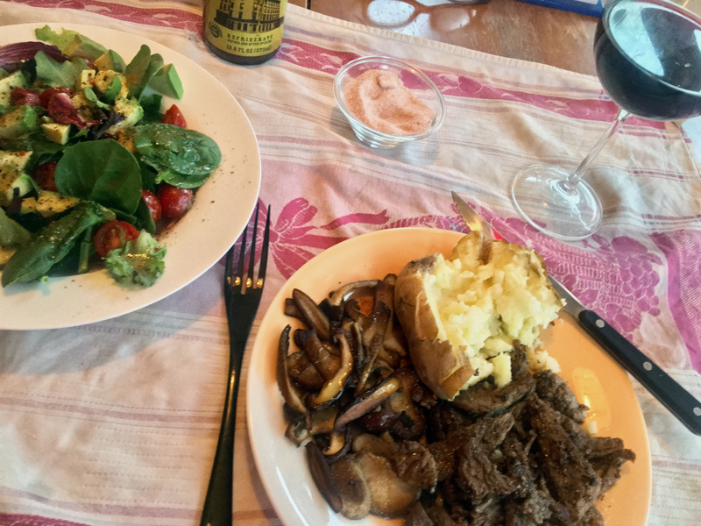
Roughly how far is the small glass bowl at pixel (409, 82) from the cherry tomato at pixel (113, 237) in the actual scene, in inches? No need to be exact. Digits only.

12

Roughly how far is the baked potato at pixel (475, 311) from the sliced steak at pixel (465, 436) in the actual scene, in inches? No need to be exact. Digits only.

3

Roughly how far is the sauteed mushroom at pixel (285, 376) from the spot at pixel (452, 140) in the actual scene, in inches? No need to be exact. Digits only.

11

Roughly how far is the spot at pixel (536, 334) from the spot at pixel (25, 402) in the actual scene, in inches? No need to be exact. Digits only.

11

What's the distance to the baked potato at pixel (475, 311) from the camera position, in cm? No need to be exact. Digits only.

32

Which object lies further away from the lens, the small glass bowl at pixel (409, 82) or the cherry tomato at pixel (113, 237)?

small glass bowl

